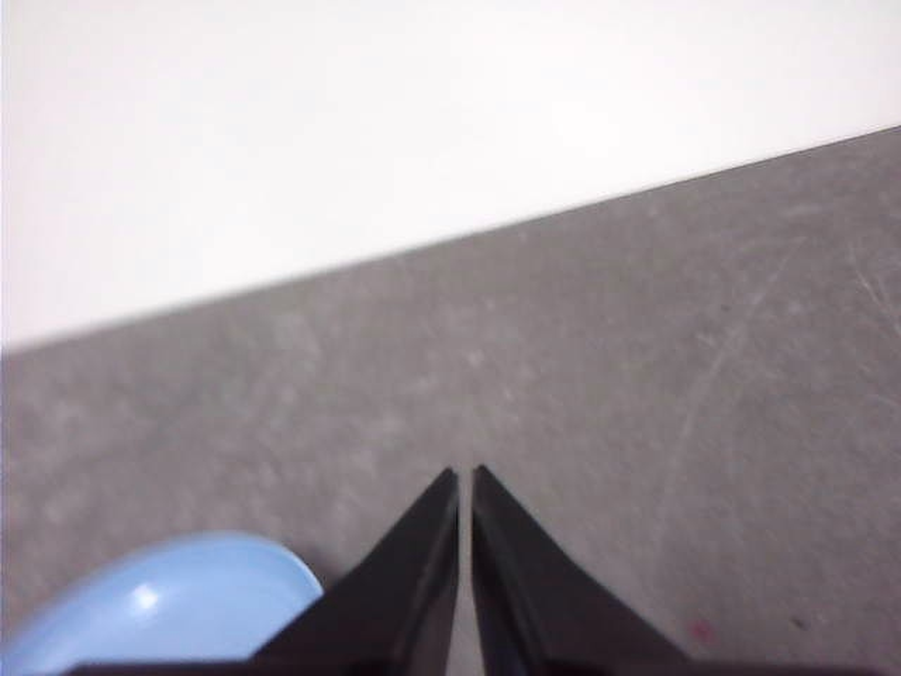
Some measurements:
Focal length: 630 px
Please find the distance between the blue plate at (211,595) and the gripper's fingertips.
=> 27.4 cm.
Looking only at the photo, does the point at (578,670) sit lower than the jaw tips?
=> Yes.
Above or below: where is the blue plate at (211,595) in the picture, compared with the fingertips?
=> Below.
